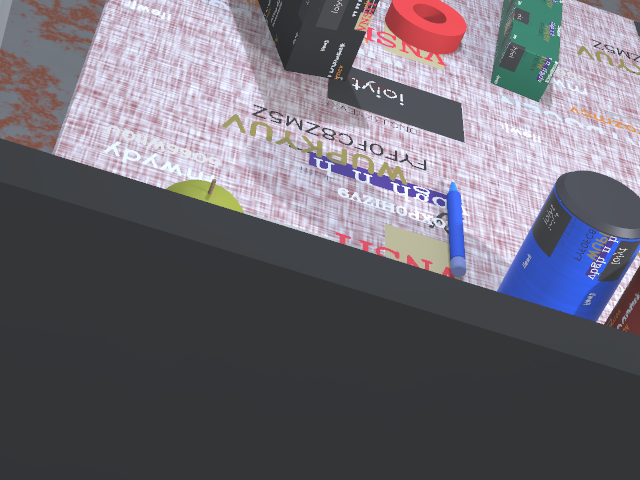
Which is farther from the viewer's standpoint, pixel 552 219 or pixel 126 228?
pixel 552 219

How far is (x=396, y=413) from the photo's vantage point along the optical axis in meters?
0.433

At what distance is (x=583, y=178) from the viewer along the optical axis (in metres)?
0.901

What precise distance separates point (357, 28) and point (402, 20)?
0.128m

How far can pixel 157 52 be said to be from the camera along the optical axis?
108.9cm

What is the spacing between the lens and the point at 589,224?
0.867 m

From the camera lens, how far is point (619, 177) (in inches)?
46.74

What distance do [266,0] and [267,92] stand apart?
12.7 cm

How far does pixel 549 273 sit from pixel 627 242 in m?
0.053

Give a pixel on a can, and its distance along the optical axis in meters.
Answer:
(577, 246), 0.876 meters

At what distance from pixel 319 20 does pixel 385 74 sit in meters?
0.100

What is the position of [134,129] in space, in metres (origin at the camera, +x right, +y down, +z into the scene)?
(-0.129, -0.077, 0.996)

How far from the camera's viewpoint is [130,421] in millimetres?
439

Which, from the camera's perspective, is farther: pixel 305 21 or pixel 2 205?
pixel 305 21

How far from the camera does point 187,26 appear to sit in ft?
3.730

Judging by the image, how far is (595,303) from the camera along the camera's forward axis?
35.53 inches

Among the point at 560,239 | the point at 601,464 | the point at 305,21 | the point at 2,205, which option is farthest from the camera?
the point at 305,21

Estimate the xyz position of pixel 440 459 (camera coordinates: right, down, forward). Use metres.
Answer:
(0.037, 0.068, 0.444)
